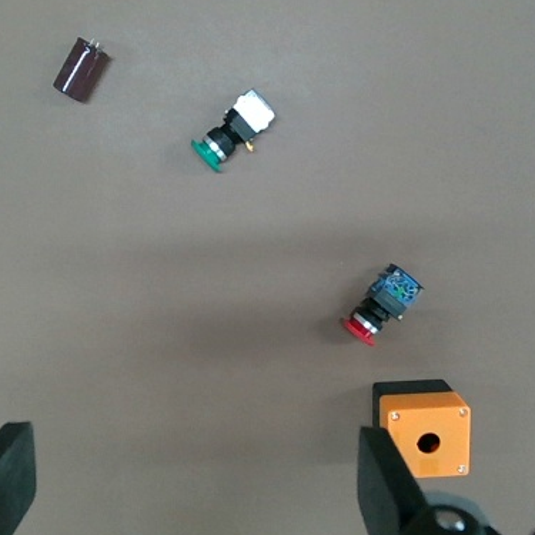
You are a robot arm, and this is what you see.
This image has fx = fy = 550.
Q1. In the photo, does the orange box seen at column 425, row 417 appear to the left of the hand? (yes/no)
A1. no

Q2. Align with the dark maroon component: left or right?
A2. Going by the photo, left.

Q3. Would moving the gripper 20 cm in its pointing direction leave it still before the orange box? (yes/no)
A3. yes

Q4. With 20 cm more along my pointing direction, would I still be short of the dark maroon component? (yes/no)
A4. yes

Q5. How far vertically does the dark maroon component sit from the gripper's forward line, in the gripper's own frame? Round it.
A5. Target offset 18 cm up.

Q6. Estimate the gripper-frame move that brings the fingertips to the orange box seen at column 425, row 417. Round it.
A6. Move 19 cm right, 15 cm down and 33 cm forward.

